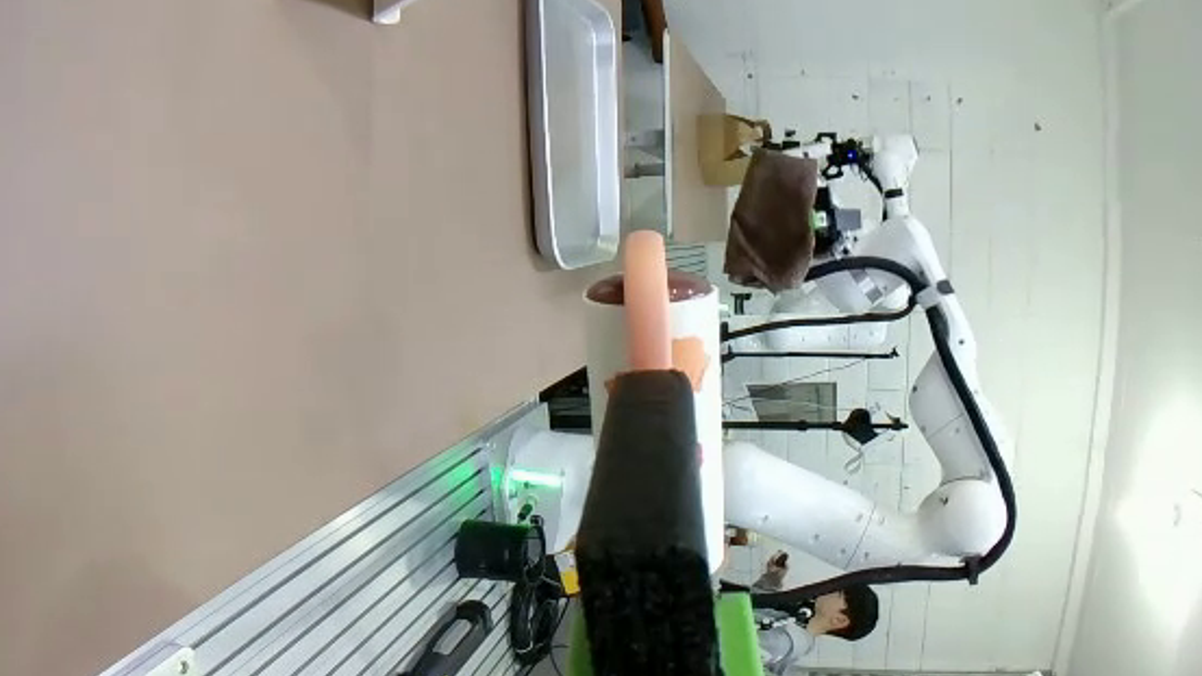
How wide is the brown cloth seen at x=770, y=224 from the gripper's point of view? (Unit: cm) 8.9
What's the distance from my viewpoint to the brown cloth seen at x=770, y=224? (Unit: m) 0.854
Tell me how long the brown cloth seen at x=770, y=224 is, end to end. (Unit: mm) 152
